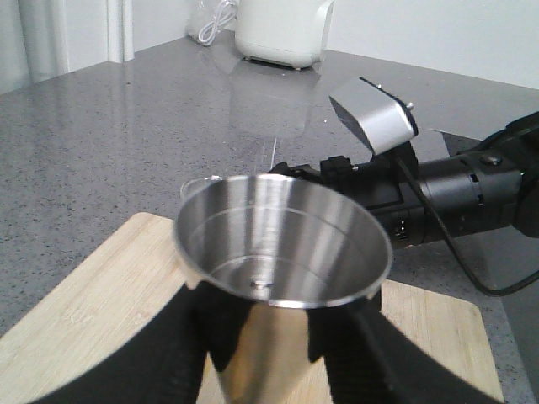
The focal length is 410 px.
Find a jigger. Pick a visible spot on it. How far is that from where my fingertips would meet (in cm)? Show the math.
Where the fingertips would meet: pixel (268, 303), depth ≈ 11.6 cm
Jigger: pixel (278, 248), depth ≈ 11.7 cm
Forward = object depth − fingertip depth = 11.7 − 11.6 = 0.1 cm
Right of the fingertips ≈ 0.3 cm
Down from the fingertips ≈ -1.5 cm
Distance = √(forward² + right² + down²) = √(0.1² + 0.3² + (-1.5)²) = 1.5 cm
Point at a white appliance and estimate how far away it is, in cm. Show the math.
Pixel: (278, 31)
Edge pixels: (236, 34), (327, 34)
Apparent span = 327 − 236 = 91 px
Real span ≈ 21.0 cm
Depth = focal length × real span ÷ apparent span = 410 × 21.0 ÷ 91 = 94.6 cm
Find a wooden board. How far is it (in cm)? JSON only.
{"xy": [109, 298], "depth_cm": 26.6}
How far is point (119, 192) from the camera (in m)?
0.408
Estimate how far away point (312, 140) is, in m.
0.611
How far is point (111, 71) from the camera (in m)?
0.743
